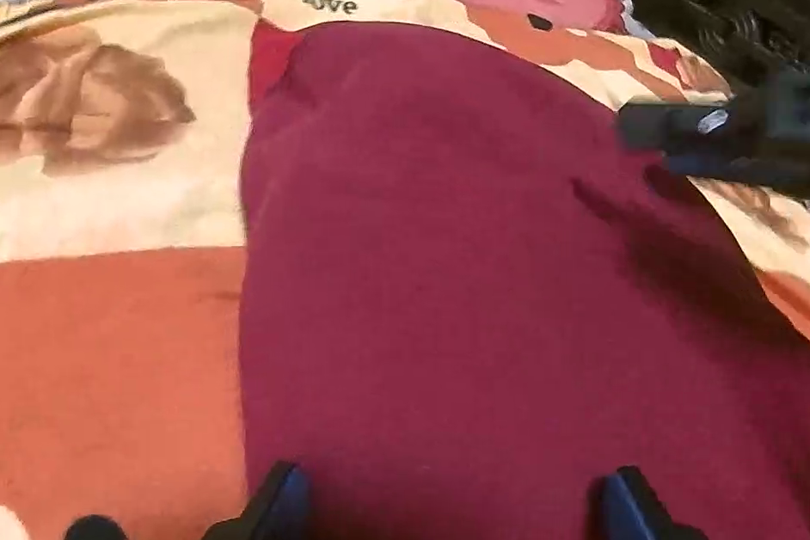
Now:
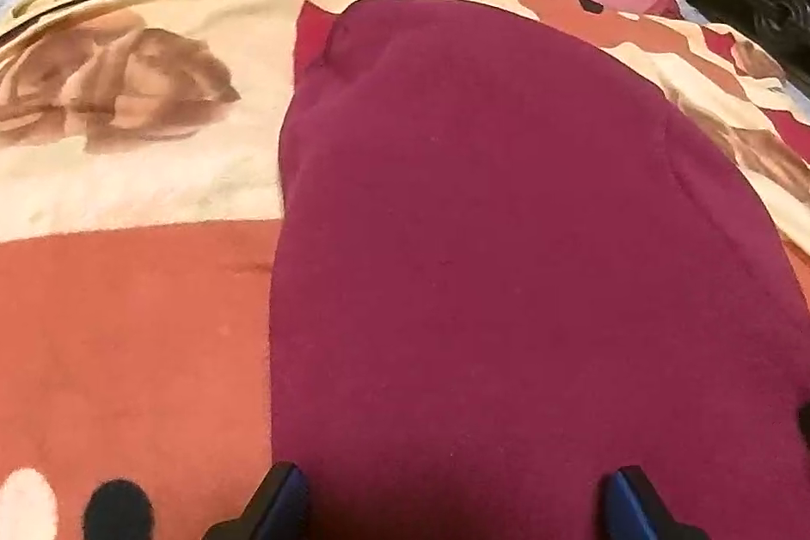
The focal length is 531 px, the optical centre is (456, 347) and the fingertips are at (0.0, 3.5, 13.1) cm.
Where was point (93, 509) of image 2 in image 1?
out of view
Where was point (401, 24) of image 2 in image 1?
[361, 48]
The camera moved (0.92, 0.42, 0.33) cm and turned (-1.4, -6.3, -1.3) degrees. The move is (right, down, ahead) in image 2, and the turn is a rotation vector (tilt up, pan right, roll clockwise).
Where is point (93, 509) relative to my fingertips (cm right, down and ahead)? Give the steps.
Match in image 1: out of view, so can't triangulate
Depth ≈ 13.6 cm
Right of the camera ≈ -11.7 cm
Down from the camera ≈ 5.2 cm
Offset = (right, down, depth) − fingertips = (-11.7, 5.2, 13.6) − (0.0, 3.5, 13.1) = (-11.7, 1.7, 0.5) cm
Between the fingers? no
